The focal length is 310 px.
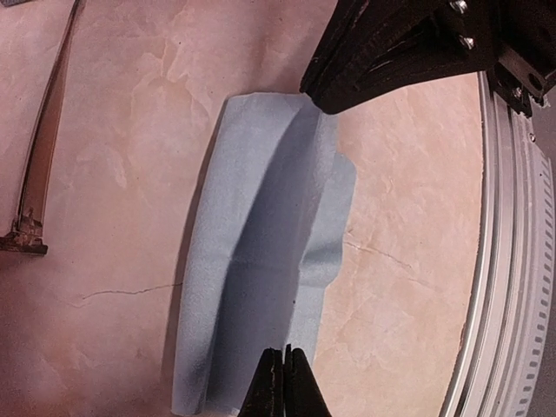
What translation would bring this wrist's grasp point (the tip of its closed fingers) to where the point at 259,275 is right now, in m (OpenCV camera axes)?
(-0.009, -0.023, 0.031)

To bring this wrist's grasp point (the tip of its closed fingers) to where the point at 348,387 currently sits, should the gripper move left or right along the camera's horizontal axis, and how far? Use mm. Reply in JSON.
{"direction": "right", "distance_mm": 32}

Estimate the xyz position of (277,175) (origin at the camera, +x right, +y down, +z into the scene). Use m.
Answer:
(-0.001, -0.015, 0.136)

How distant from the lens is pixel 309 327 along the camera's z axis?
0.419 feet

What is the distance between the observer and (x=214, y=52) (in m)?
0.142

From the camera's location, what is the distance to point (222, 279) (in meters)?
0.120

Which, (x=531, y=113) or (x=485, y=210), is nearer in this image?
(x=485, y=210)

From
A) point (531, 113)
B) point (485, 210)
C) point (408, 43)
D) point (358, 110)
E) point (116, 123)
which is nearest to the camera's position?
point (408, 43)

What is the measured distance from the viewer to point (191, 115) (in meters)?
0.132

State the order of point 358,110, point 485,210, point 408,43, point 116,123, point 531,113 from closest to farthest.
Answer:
point 408,43
point 116,123
point 358,110
point 485,210
point 531,113

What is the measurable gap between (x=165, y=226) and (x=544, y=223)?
1.001ft

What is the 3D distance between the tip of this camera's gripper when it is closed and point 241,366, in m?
0.029

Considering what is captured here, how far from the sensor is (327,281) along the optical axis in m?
0.134

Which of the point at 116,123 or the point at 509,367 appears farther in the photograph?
the point at 509,367

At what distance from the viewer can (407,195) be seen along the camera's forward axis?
16.1 cm

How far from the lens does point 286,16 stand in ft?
0.534

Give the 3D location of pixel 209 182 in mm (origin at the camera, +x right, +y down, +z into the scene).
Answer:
(-29, -11, 127)

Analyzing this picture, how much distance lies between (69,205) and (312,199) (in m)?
0.107

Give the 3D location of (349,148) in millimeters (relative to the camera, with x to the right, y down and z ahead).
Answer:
(37, -31, 154)

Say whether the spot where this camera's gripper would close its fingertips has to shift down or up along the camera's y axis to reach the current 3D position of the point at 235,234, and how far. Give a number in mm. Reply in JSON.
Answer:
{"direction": "up", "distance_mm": 40}

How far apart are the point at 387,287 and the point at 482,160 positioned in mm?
135

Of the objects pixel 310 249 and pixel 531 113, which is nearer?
pixel 310 249

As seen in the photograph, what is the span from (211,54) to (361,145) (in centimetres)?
9.2

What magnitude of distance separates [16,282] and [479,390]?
269 mm

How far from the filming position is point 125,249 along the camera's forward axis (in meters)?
0.111

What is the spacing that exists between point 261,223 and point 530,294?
227 mm

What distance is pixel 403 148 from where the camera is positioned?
0.167 m
